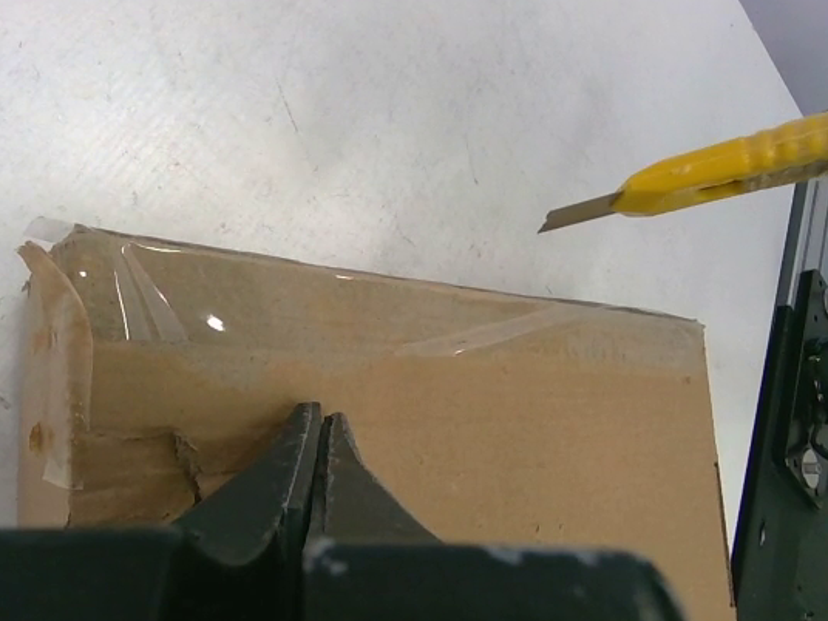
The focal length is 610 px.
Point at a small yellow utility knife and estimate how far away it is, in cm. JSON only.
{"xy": [797, 150], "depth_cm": 12.8}
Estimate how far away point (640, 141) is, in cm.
38.3
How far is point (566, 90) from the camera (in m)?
0.343
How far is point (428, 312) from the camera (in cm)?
18.7
